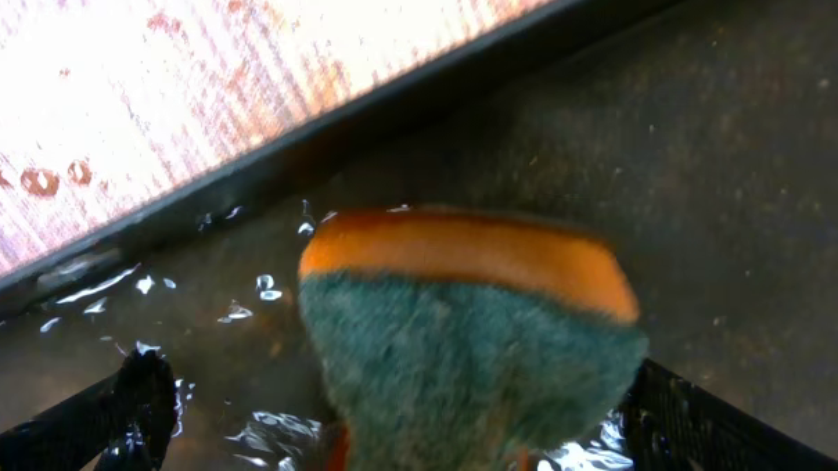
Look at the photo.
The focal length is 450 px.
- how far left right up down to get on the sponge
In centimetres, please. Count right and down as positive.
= (1.2, -3.1)
